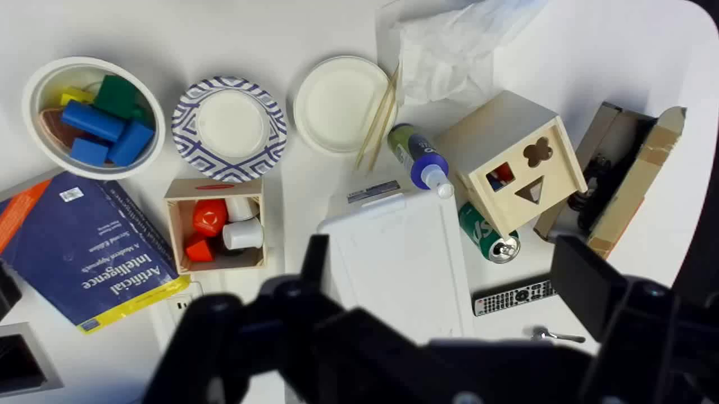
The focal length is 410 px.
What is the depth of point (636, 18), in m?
0.65
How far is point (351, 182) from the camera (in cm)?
69.1
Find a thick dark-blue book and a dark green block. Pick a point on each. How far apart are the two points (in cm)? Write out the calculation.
Thick dark-blue book: pixel (85, 240), depth ≈ 59.5 cm
Dark green block: pixel (114, 96), depth ≈ 50.5 cm
Gap across the image ≈ 20.9 cm
Depth gap = 59.5 − 50.5 = 9.0 cm
Distance = √(gap across the image² + depth gap²) = √(20.9² + 9.0²) = 22.8 cm
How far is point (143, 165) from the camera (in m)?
0.55
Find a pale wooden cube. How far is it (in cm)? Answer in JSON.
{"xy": [503, 137], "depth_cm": 56.7}
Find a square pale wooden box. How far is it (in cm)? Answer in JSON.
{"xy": [182, 191], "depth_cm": 59.3}
